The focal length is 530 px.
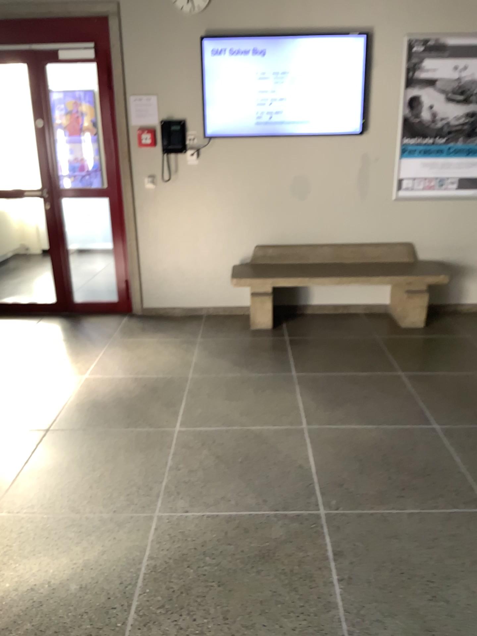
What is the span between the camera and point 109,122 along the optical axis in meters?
4.27

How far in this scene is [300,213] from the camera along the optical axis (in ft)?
14.7

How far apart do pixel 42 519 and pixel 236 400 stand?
1281 mm

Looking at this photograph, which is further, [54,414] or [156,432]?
[54,414]

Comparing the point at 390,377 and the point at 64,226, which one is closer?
the point at 390,377

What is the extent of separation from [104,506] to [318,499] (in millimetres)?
906

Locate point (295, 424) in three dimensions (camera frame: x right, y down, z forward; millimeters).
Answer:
(301, 583, 2867)

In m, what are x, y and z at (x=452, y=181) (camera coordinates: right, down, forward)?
(1.74, -1.10, 4.38)

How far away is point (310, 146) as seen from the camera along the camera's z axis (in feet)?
14.1

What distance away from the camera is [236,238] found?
15.0 feet

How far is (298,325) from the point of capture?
4.39m

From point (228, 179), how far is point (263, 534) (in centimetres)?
306

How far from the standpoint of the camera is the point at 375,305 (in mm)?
4711

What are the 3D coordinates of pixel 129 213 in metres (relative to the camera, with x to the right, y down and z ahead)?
(-0.92, -0.86, 4.48)

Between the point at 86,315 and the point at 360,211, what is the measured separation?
2509 mm

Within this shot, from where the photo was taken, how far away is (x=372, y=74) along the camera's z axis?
4125 millimetres

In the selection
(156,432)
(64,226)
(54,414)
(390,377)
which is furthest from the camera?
(64,226)

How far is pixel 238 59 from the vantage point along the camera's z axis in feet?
13.3

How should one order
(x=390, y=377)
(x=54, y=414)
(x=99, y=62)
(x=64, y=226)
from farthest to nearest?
(x=64, y=226) → (x=99, y=62) → (x=390, y=377) → (x=54, y=414)

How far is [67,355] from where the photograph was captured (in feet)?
12.6

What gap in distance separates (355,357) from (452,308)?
1447 mm

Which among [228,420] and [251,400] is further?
[251,400]

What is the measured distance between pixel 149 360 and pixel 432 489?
208 centimetres
